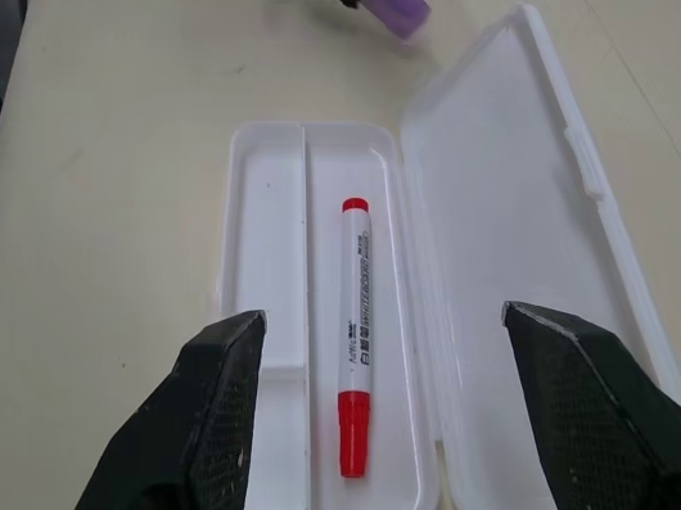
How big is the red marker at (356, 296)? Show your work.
True span ~ 12.9 cm
Edges: (353, 477), (358, 198)
Span in pixels = sqrt((358 - 353)**2 + (477 - 198)**2) = 279 px
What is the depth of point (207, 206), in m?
0.26
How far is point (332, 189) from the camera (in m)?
0.27
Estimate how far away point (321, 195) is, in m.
0.27
